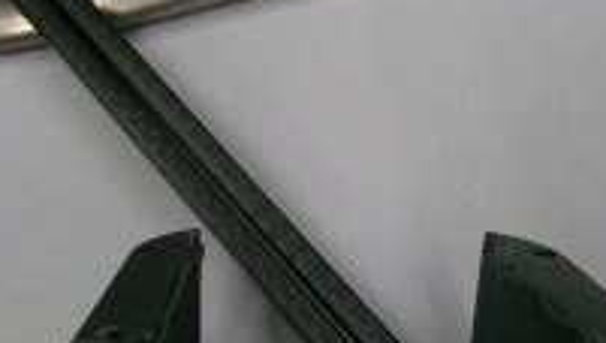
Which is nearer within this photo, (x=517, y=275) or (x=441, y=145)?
(x=517, y=275)

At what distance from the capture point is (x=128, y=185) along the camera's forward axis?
13.0cm

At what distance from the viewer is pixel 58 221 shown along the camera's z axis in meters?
0.128

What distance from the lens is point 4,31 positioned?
0.144 m

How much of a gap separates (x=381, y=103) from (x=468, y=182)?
24 mm

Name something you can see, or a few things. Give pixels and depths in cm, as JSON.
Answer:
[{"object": "chopsticks", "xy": [239, 212], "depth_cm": 11.6}]

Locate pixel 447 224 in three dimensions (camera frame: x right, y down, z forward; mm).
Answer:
(27, 10, 123)

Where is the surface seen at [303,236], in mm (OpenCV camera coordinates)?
(0, 12, 115)

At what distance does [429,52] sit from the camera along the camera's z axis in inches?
5.55

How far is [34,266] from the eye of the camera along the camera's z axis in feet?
0.405

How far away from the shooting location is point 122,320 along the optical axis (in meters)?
0.068

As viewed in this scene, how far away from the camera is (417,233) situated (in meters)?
0.123

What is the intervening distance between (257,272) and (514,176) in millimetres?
53

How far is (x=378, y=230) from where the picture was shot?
0.123 m

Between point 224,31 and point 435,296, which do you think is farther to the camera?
point 224,31

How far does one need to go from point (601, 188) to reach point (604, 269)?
0.016 m

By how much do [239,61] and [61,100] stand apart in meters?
0.039

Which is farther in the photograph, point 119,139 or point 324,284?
point 119,139
